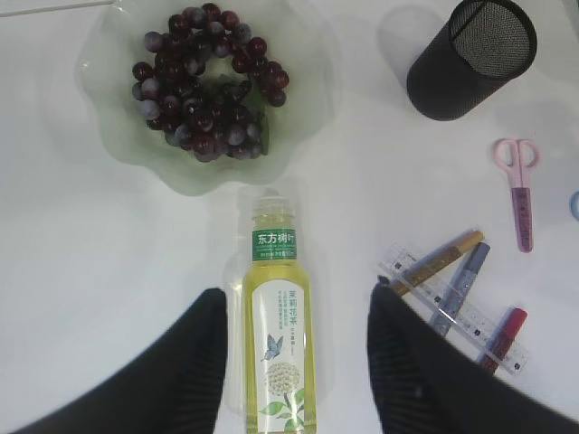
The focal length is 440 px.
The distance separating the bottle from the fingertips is 259 mm.
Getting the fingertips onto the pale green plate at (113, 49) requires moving 165 mm to the left, 56 mm up and 328 mm forward.
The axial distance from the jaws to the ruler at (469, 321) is 270 mm.
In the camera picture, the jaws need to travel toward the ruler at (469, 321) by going down.
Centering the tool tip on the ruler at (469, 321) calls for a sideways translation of 173 mm to the right.
